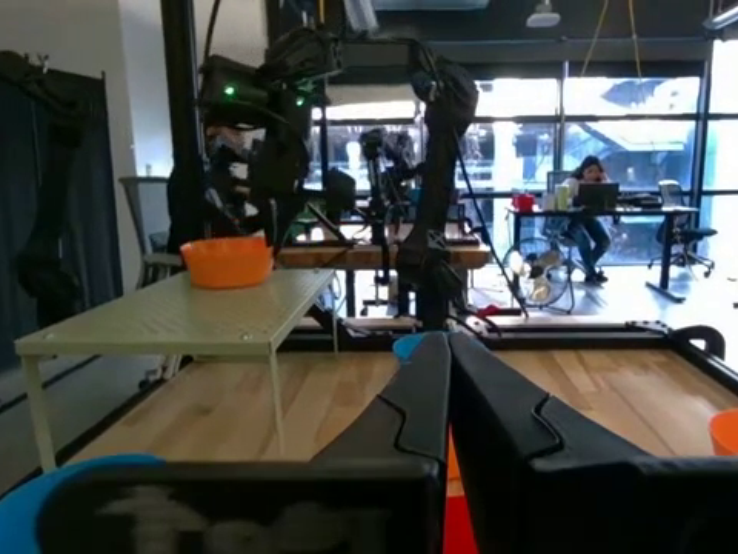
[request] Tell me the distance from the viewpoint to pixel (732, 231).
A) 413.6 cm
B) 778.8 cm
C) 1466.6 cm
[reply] A)
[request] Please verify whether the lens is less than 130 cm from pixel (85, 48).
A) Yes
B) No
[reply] B)
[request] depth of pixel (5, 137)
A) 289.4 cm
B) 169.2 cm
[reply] A)
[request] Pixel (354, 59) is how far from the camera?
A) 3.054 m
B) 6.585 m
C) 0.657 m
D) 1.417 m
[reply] C)
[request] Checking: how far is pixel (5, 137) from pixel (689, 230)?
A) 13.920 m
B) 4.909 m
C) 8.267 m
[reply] B)
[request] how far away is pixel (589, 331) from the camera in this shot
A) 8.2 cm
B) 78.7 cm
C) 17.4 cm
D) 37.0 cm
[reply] B)
